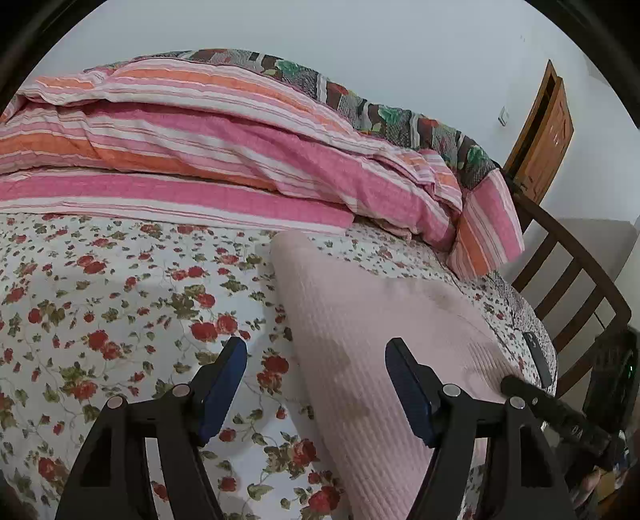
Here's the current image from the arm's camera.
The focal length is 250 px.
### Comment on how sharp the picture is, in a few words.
Mostly clear and in focus.

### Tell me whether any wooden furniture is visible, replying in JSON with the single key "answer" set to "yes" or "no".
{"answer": "yes"}

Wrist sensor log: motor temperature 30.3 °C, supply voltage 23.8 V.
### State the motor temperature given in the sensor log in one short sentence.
The motor temperature is 30.3 °C.

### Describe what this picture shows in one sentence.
A robot gripper's dark jaws reach over a bed with a floral sheet, a pale pink cloth and a bunched-up striped blanket, with a wooden chair back at the right.

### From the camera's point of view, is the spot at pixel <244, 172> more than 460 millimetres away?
No.

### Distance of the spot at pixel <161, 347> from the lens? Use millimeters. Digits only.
155

